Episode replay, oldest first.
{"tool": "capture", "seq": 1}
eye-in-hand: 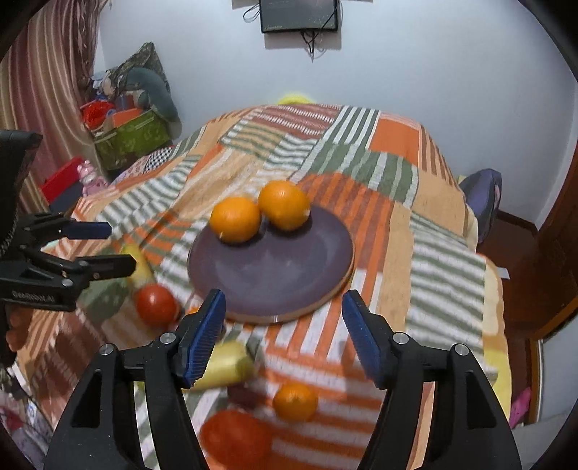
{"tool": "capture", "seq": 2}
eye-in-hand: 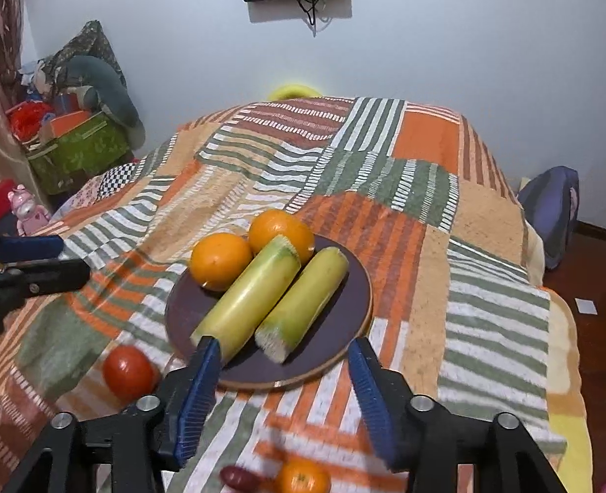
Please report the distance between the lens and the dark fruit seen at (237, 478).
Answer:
0.149 m
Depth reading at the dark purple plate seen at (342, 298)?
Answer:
0.269 m
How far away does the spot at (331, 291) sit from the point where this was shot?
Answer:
0.262 m
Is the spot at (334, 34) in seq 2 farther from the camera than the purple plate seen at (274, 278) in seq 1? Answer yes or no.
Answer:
Yes
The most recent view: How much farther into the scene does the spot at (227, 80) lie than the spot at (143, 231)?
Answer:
0.795 m
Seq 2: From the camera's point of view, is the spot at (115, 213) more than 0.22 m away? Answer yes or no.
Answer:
Yes
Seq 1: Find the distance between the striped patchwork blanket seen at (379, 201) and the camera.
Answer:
0.341 m
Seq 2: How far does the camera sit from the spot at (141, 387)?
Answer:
0.199 m
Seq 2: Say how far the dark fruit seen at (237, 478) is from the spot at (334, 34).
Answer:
1.317 m
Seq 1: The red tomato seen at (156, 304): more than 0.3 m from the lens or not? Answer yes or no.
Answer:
No
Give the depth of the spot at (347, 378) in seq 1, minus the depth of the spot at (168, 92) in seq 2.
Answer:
-1.122 m
